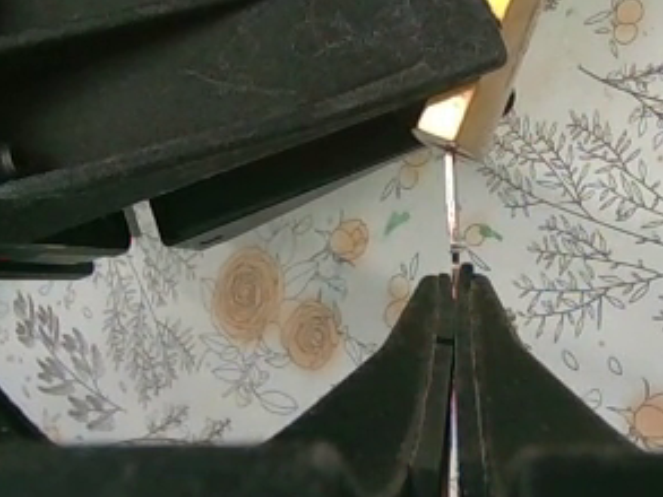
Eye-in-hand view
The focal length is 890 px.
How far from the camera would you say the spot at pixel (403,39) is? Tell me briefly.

The depth is 5.1 in.

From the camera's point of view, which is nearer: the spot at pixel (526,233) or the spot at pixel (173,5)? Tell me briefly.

Pretty sure it's the spot at pixel (173,5).

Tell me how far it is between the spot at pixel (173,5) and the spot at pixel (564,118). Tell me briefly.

About 7.6 in, straight-line.

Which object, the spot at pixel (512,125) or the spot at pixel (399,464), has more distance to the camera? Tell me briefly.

The spot at pixel (512,125) lies farther out.

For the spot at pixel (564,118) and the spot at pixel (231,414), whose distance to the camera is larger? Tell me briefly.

The spot at pixel (231,414) is deeper.

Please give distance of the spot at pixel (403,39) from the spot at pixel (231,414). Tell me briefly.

They're about 10.7 in apart.

